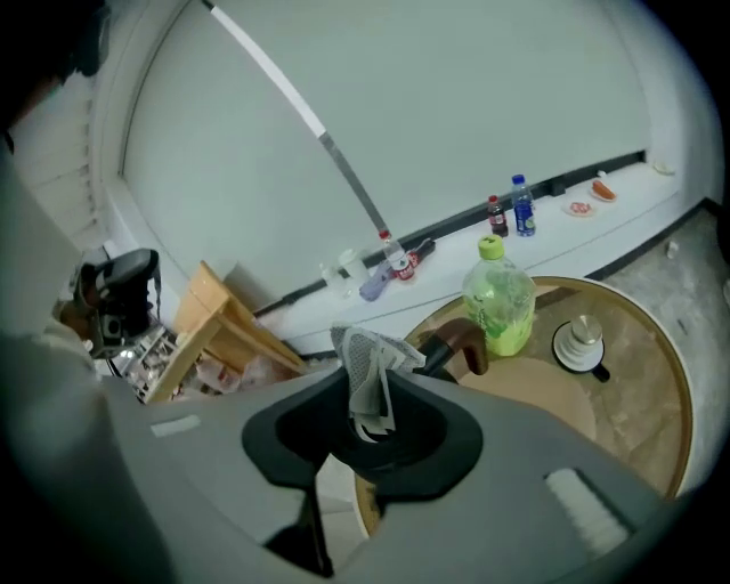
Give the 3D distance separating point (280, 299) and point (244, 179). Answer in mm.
744
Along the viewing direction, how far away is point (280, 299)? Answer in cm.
108.9
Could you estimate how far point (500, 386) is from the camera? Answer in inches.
14.6
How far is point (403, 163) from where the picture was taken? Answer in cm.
53.4
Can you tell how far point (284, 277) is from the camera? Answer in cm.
96.3
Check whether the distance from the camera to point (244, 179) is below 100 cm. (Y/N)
Y
